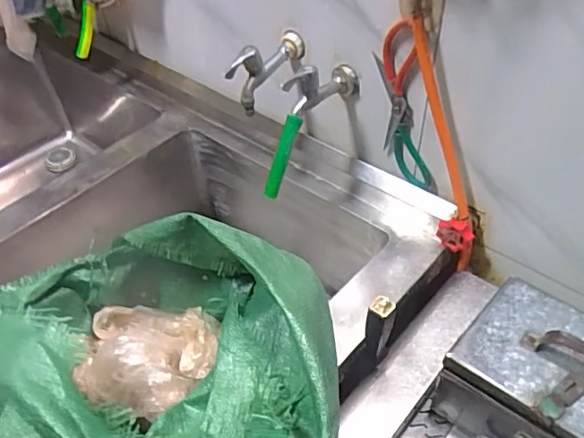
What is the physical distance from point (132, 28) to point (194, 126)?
0.27 meters

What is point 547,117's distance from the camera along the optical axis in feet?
2.28

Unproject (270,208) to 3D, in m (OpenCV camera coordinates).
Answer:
(-0.042, -0.020, 1.118)

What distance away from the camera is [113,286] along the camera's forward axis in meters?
0.68

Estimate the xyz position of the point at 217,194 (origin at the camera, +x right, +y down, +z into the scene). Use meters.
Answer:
(-0.166, -0.051, 1.218)

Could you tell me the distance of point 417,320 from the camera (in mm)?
792

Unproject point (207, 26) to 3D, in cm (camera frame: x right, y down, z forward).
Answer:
(-16.0, -36.3, 107.3)

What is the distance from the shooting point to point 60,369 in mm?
520

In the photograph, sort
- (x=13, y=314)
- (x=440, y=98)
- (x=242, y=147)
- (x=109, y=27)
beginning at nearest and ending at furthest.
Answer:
(x=13, y=314) < (x=440, y=98) < (x=242, y=147) < (x=109, y=27)

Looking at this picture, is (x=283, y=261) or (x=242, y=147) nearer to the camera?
(x=283, y=261)

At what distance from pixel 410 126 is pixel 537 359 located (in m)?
0.38

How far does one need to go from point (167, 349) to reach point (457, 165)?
497mm

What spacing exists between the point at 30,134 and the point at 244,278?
1.15 metres

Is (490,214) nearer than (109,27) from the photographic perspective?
Yes

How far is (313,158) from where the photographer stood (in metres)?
0.98

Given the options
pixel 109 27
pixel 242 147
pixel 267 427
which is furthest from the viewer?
pixel 109 27

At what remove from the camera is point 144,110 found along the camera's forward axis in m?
1.21

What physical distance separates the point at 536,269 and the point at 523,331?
0.588 ft

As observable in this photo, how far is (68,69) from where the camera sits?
4.540 feet

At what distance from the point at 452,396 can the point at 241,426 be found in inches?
12.85

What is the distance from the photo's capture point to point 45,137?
1561mm

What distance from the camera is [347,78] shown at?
846 mm

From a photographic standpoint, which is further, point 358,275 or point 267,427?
point 358,275
